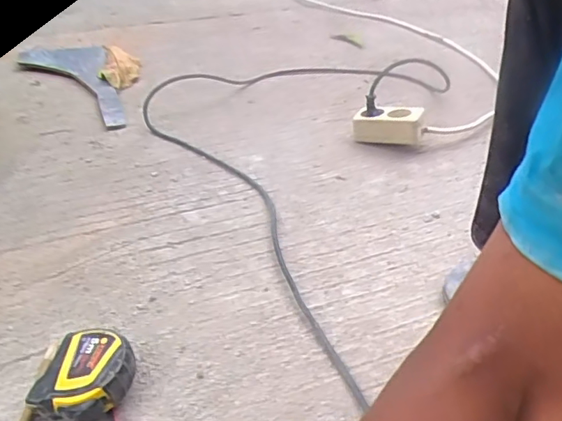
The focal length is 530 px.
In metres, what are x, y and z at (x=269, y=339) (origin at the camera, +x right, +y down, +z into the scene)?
(-0.011, 0.127, 0.525)

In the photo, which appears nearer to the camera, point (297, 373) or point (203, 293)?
point (297, 373)

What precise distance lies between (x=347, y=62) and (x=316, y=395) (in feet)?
2.65

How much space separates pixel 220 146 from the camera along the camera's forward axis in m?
0.83

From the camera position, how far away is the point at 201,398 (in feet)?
1.54

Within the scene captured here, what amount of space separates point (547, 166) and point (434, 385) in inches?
3.31

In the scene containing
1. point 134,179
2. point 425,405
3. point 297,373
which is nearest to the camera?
point 425,405

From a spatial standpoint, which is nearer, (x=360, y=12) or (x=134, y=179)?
(x=134, y=179)

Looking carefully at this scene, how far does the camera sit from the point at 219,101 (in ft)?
3.15

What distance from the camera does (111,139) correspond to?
0.85 metres

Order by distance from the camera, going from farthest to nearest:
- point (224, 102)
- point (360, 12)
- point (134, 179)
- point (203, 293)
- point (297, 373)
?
point (360, 12)
point (224, 102)
point (134, 179)
point (203, 293)
point (297, 373)

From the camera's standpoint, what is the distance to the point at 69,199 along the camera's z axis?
72.5 centimetres

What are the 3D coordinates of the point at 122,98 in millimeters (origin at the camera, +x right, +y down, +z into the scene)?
(-293, -206, 983)

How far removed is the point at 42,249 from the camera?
0.64 meters

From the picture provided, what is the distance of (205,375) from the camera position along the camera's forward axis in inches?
19.26

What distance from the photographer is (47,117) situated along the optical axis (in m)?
0.94

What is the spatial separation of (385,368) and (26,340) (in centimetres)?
35.1

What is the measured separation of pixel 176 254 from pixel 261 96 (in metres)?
0.46

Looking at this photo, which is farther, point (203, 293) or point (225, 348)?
point (203, 293)

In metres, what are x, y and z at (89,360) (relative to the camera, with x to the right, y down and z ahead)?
(-0.163, 0.128, 0.455)

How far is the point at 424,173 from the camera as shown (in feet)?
2.52

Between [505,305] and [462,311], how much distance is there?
0.053 feet

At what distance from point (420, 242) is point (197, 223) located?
0.910 ft
